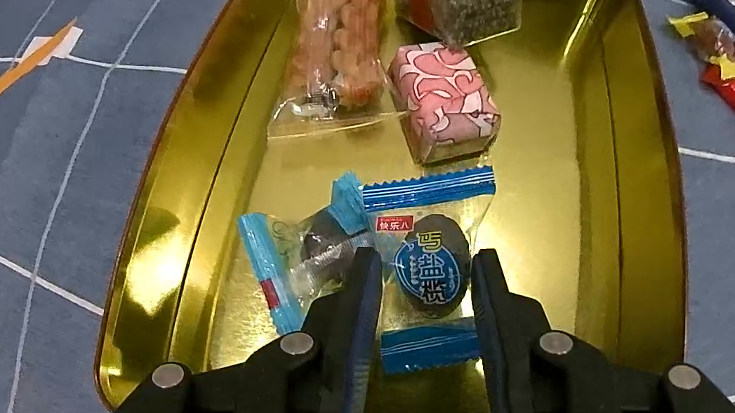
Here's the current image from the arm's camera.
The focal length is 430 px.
**How wide does the pink packet measure, in centimeters? No need to be exact.**
3

**how long is the pink packet
(in centimeters) No need to be exact.**
5

